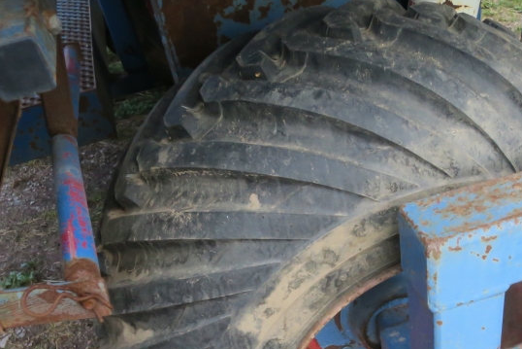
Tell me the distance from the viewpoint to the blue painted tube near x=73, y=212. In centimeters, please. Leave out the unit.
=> 185.7
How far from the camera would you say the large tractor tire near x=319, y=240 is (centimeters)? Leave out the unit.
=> 172.8
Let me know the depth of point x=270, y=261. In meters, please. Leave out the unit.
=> 1.731
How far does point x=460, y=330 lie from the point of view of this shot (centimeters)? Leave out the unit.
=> 162.9
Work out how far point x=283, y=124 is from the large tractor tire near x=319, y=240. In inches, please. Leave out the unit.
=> 8.9
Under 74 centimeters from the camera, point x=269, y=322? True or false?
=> false
